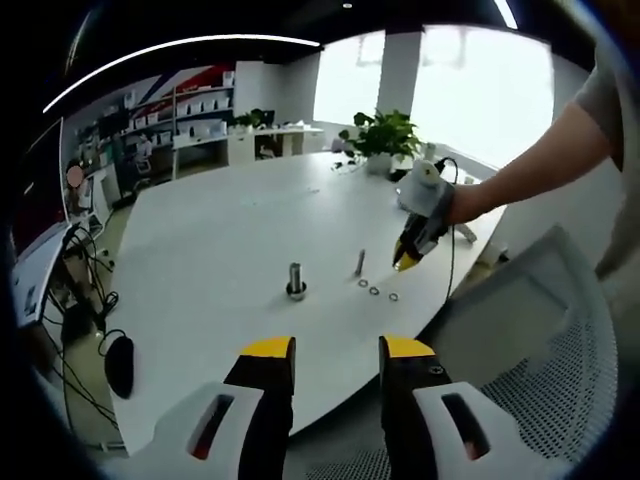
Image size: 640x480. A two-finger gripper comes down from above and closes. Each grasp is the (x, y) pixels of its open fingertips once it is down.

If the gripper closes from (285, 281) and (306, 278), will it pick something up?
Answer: Yes

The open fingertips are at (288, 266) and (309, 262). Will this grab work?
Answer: No

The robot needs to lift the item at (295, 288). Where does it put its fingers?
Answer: [[281, 281], [309, 277]]

